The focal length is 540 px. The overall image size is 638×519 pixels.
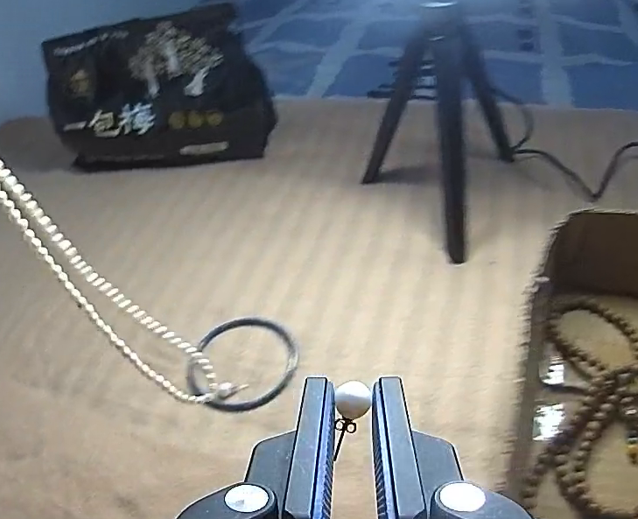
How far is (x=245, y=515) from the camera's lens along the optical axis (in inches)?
2.96

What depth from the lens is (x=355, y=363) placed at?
1.060 feet

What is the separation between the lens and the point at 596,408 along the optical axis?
0.251m

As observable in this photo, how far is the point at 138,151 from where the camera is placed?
1.723 ft

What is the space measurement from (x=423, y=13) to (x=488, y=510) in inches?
12.68

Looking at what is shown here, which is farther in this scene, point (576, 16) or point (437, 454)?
point (576, 16)

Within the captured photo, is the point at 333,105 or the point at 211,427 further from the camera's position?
the point at 333,105

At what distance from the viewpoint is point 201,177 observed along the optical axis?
0.508 metres

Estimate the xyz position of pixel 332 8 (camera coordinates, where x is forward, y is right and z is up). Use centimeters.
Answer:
(85.5, 1.8, 43.1)

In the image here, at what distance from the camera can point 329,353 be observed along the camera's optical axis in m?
0.333

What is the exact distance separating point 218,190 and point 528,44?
47.0 cm

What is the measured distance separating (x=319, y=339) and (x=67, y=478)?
0.187 m

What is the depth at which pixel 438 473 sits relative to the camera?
0.090 metres

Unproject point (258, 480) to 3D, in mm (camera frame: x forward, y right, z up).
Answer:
(88, -11, -39)

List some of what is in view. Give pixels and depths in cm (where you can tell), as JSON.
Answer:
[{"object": "small white pearl earring", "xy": [353, 397], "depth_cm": 11.8}, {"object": "long cream pearl bead strand", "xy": [58, 251]}, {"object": "thin black ring bangle", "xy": [248, 365]}]

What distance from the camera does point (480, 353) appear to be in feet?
1.021

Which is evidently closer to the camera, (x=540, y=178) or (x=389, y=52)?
(x=540, y=178)

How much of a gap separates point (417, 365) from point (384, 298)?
60 millimetres
